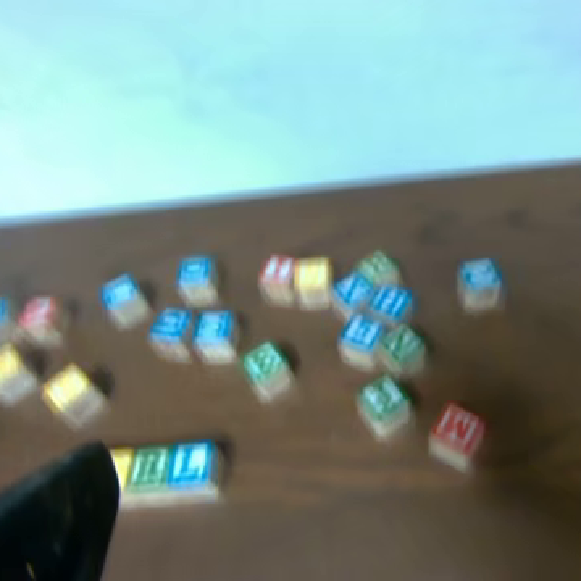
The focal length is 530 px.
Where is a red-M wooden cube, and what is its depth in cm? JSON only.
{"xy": [457, 434], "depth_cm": 37.1}
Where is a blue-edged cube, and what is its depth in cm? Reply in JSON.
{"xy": [123, 299], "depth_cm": 48.8}
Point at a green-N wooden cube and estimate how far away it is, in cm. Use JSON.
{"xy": [267, 368], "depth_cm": 42.3}
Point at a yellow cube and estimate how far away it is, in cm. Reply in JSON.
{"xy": [313, 273], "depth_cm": 48.4}
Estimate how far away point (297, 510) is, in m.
0.38
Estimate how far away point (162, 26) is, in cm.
46.8
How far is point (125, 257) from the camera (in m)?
0.57
